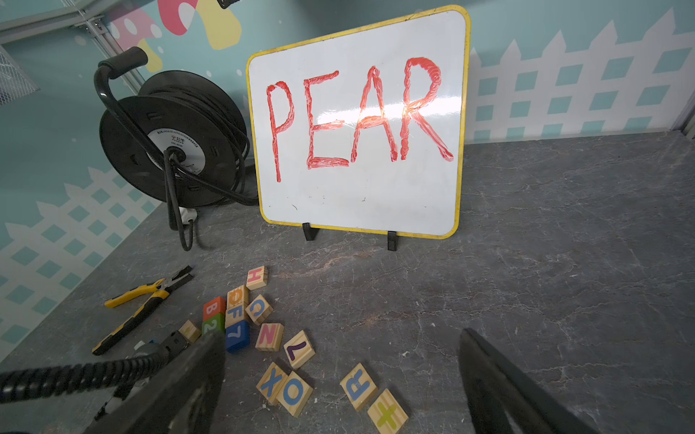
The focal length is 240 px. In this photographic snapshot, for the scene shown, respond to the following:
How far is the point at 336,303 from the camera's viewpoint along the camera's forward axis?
35.2 centimetres

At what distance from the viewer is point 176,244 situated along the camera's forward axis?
556 mm

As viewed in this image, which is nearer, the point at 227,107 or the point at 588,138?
the point at 588,138

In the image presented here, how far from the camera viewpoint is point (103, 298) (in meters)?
0.500

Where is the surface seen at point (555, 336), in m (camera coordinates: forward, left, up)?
(0.261, -0.231, -0.127)

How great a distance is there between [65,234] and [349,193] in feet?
2.326

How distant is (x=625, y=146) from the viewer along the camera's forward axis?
39.8 cm

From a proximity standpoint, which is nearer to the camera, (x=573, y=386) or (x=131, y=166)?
(x=573, y=386)

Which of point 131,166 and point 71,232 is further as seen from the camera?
point 71,232

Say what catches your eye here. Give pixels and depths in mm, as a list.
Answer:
- yellow plus (386, 413): 244 mm

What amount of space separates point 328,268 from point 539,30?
1.639ft

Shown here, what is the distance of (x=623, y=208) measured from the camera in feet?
1.094

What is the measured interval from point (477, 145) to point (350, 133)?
0.294 metres

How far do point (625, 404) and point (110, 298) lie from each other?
772 mm

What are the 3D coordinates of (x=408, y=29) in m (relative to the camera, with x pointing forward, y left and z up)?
(0.320, -0.088, 0.222)

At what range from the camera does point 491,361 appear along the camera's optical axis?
0.079 meters

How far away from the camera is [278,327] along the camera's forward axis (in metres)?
0.337

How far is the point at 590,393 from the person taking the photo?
226mm
